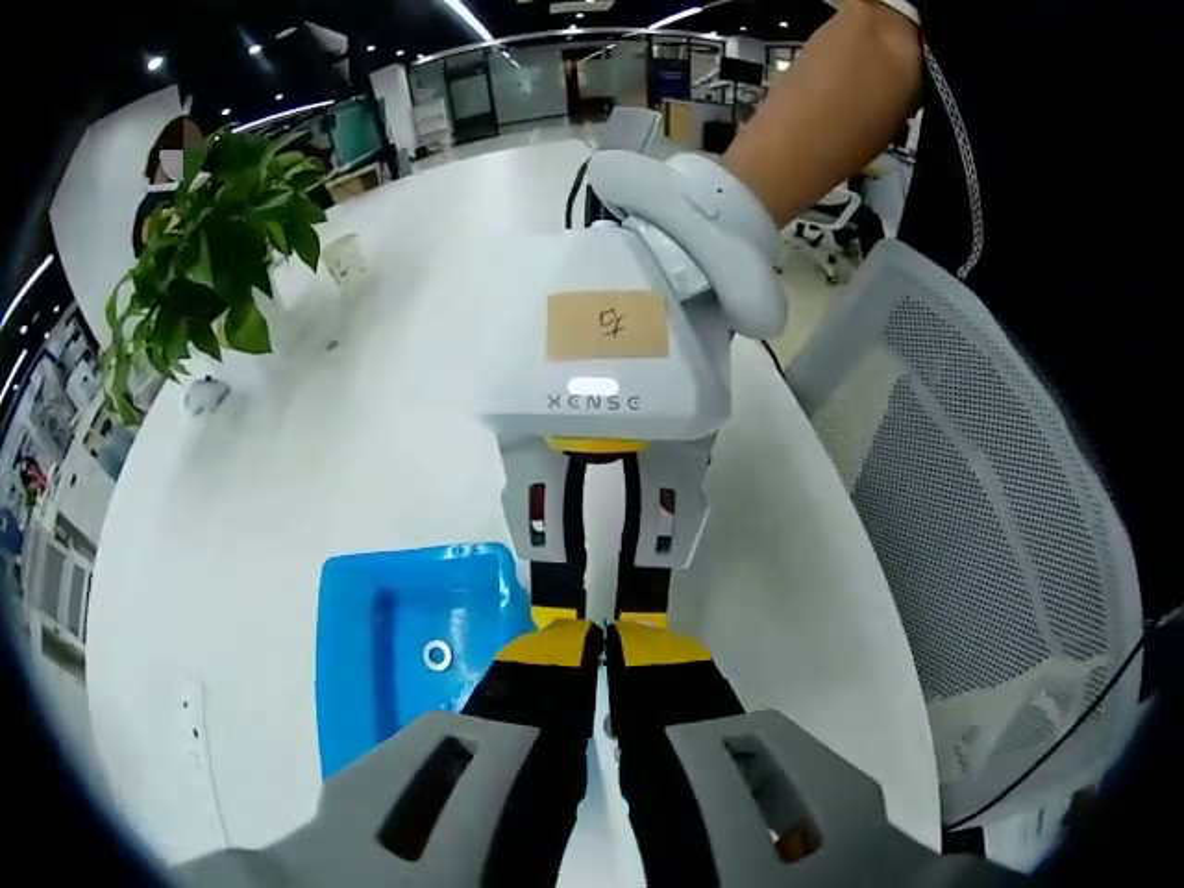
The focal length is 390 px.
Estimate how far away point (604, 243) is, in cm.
8.1
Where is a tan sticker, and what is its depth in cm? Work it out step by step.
Position in the image: (589, 322)
Endpoints: (548, 325), (666, 325)
Size in the image = 666 - 548 = 118 px
Real size ≈ 2.5 cm
Depth = focal length · real size / size in the image = 390 · 2.5 / 118 = 8.3 cm
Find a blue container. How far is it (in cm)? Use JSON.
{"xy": [413, 624], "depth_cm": 20.8}
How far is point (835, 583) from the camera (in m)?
0.208
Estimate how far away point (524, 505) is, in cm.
15.5
